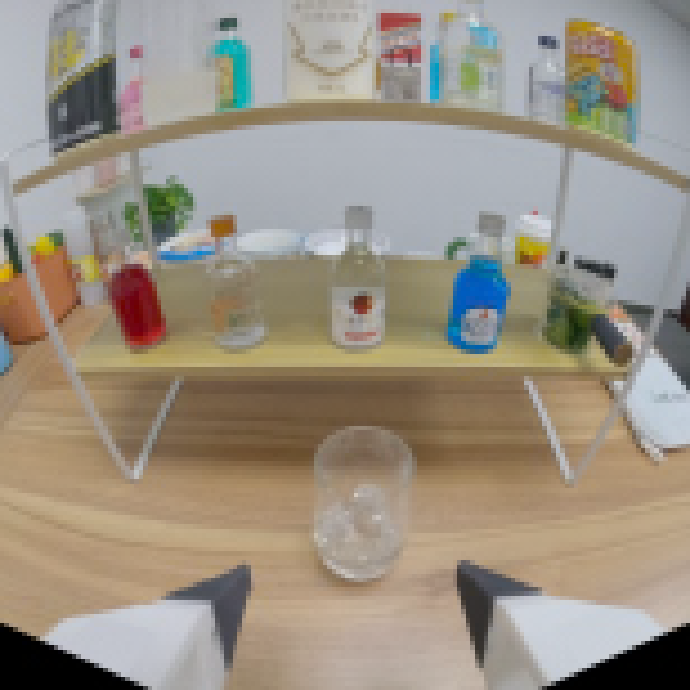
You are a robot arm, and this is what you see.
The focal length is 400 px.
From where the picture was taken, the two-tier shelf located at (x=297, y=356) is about 28 cm away.
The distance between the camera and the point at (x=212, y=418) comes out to 44 cm.
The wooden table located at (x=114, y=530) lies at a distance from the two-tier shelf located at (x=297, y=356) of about 27 cm.
